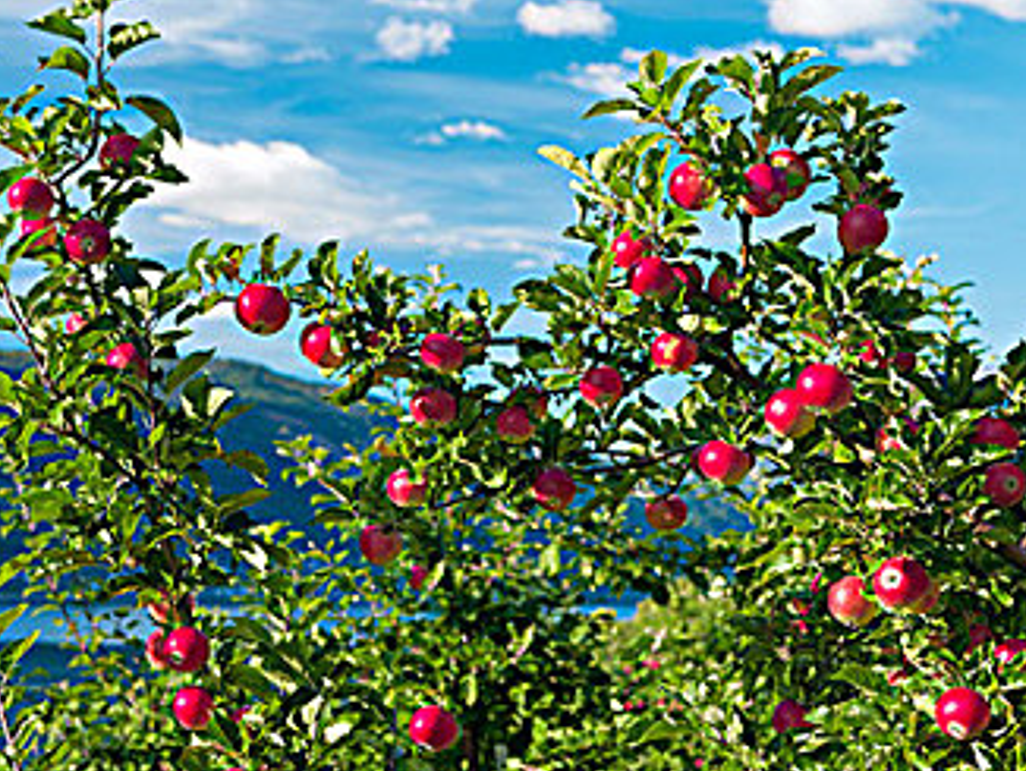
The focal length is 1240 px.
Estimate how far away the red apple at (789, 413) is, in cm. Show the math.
Opposite edges: (772, 395), (804, 435)
True span ≈ 10.6 cm
Apparent span = sqrt((804 - 772)^2 + (435 - 395)^2) = 51 px
Depth = focal length * true span / apparent span = 1240 * 10.6 / 51 = 257.7 cm
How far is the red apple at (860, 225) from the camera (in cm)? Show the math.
Opposite edges: (837, 229), (889, 229)
True span ≈ 11.6 cm
Apparent span = 889 - 837 = 52 px
Depth = focal length * true span / apparent span = 1240 * 11.6 / 52 = 276.6 cm
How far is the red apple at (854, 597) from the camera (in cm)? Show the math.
Opposite edges: (851, 576), (851, 626)
True span ≈ 10.5 cm
Apparent span = 626 - 576 = 50 px
Depth = focal length * true span / apparent span = 1240 * 10.5 / 50 = 260.4 cm
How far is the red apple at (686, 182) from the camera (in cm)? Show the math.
Opposite edges: (688, 161), (688, 211)
True span ≈ 11.4 cm
Apparent span = 211 - 161 = 50 px
Depth = focal length * true span / apparent span = 1240 * 11.4 / 50 = 282.7 cm
